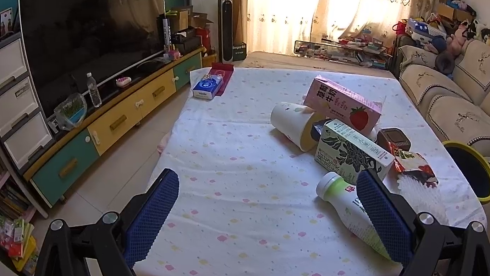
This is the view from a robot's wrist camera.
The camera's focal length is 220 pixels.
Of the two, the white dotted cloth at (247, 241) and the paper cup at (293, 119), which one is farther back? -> The paper cup
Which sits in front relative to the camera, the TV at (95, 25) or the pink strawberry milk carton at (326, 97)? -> The pink strawberry milk carton
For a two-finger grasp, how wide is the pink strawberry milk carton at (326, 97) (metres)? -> ~0.05 m
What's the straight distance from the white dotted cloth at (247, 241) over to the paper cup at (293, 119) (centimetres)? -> ~21 cm
